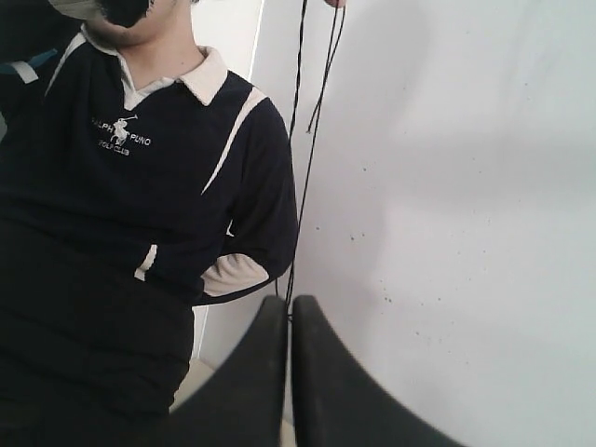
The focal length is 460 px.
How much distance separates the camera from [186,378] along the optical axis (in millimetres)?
1135

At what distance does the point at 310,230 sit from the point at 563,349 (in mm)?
537

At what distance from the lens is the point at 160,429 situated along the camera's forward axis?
0.062 m

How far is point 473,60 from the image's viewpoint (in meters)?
0.789

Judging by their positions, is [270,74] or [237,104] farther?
[270,74]

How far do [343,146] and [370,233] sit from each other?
20.1cm

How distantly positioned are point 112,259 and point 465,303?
555 millimetres

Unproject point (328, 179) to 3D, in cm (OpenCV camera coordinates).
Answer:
(7.0, -5.6, 101.5)

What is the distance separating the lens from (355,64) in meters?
0.977

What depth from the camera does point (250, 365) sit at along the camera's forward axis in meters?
0.082

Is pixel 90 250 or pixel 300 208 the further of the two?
pixel 300 208

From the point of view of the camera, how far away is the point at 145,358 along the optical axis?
2.186 ft

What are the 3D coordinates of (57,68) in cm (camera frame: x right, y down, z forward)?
(-33.3, -19.0, 64.6)

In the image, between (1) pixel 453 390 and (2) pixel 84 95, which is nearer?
(2) pixel 84 95

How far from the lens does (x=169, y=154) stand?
674 millimetres

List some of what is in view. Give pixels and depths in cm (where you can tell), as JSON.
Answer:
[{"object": "black string", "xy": [314, 140]}, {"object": "navy polo shirt", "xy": [121, 214], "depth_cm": 64.9}]

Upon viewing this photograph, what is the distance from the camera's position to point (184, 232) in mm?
708

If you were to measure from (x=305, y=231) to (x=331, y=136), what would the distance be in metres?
0.222
